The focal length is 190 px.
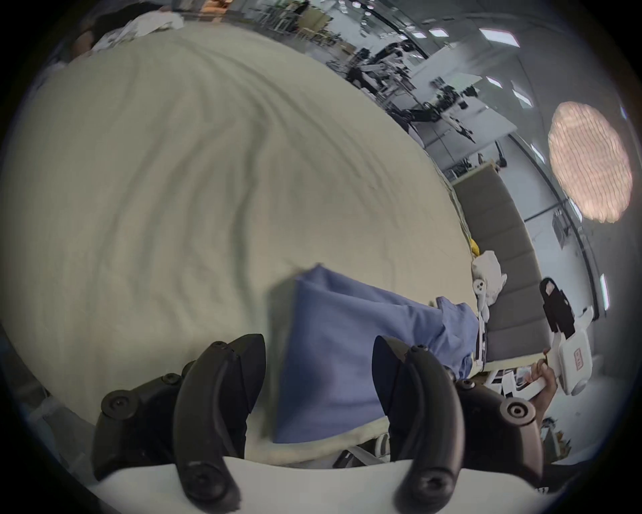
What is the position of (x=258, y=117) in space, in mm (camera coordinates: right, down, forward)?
(-83, -184, 196)

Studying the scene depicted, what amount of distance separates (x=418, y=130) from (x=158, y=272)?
176.18 inches

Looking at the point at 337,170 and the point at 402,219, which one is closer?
the point at 337,170

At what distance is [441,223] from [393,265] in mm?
401

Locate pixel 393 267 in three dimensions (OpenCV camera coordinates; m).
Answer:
(0.105, 0.014, 0.264)

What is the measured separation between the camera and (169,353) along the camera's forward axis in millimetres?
87

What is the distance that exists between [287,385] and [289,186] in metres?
0.189

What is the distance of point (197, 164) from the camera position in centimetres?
12.9

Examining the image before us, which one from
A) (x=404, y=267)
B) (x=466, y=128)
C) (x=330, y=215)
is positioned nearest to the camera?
(x=330, y=215)

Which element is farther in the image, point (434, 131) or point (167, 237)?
point (434, 131)

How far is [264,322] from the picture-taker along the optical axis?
5.38 inches

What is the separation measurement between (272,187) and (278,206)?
0.072 ft

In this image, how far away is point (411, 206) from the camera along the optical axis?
38.9cm

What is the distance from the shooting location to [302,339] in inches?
5.52

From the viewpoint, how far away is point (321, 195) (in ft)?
0.722

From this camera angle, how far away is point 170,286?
0.100 meters

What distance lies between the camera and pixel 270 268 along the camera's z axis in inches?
6.06

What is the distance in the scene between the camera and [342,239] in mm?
218

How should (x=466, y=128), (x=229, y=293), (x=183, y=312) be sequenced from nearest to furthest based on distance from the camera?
1. (x=183, y=312)
2. (x=229, y=293)
3. (x=466, y=128)

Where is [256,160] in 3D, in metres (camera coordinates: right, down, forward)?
(-0.069, -0.103, 0.176)

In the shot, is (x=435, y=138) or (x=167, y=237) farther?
(x=435, y=138)

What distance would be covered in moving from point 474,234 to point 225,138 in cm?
118.9

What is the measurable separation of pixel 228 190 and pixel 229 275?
75mm
